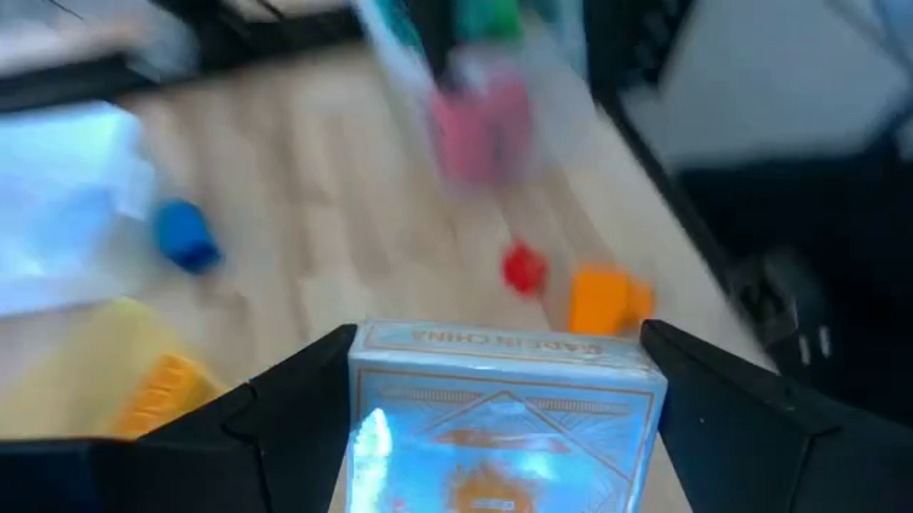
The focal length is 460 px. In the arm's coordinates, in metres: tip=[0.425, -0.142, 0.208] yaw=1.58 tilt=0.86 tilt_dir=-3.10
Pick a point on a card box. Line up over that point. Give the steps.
Card box: pixel (508, 426)
Spot straight below the gripper: (503, 341)
Error right in the picture ≈ 0.000 m
Error up in the picture ≈ -0.021 m
Picture right, in the arm's axes = (cos(yaw), sin(yaw)) = (cos(1.58), sin(1.58)) = (-0.009, 1.000)
Picture up, in the arm's axes = (-sin(yaw), cos(yaw)) = (-1.000, -0.009)
Move = error right × picture right + error up × picture up = 0.000 × (-0.009, 1.000) + (-0.021) × (-1.000, -0.009) = (0.021, 0.000) m
New position = tip + move = (0.425, -0.142) + (0.021, 0.000) = (0.446, -0.142) m
Distance to move = √(0.021² + 0.000²) = 0.021 m
Lined up to begin with (within 0.02 m)? 0.021 ≥ 0.02, so no
